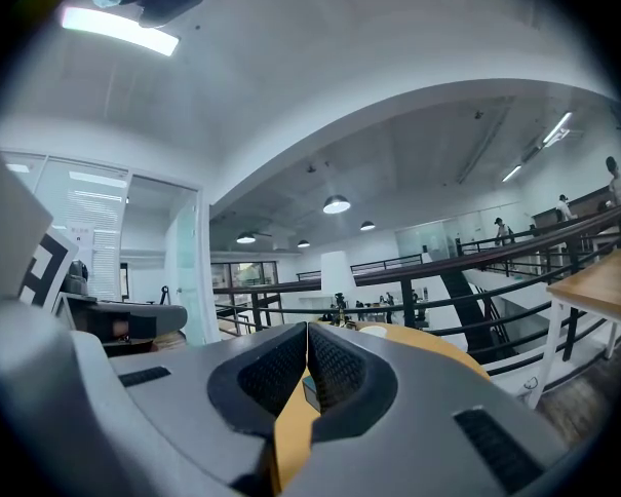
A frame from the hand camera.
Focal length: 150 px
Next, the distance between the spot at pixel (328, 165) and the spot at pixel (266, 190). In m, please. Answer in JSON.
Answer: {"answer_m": 1.62}
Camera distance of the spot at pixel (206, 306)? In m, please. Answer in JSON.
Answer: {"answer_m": 1.54}
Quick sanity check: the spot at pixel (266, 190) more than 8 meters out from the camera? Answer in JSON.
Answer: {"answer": false}
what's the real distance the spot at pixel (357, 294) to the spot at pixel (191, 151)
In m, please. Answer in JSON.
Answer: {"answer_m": 6.27}
